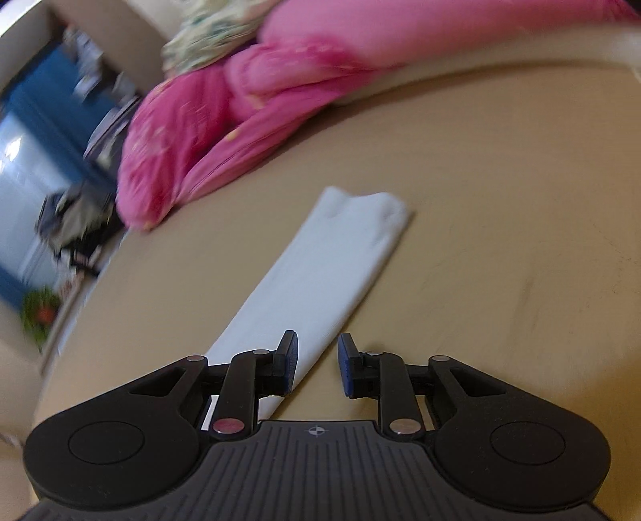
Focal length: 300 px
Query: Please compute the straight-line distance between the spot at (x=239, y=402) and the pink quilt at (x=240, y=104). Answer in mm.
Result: 636
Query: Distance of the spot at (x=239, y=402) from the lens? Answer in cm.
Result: 6.8
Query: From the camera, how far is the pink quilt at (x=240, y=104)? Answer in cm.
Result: 54.9
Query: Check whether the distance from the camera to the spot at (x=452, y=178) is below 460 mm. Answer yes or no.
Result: Yes
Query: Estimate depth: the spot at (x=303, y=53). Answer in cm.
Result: 33.6
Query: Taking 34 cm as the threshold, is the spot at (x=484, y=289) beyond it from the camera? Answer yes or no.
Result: No
